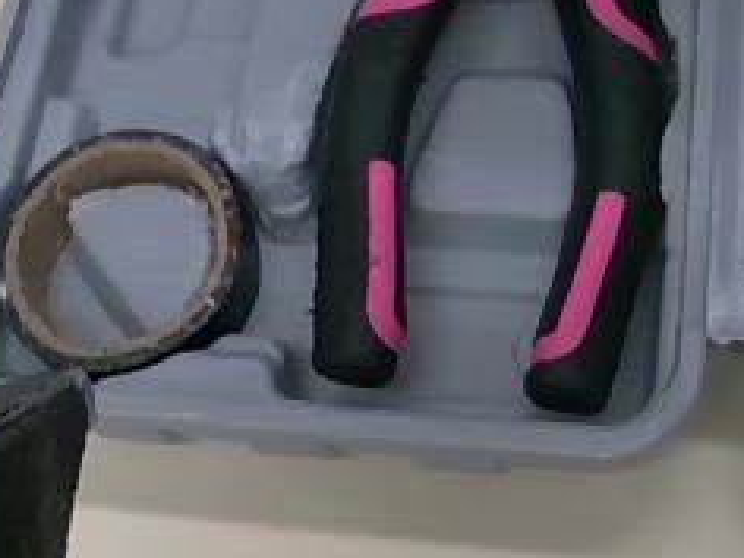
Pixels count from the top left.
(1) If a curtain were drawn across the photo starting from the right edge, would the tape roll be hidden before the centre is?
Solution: no
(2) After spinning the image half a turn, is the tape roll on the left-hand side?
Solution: no
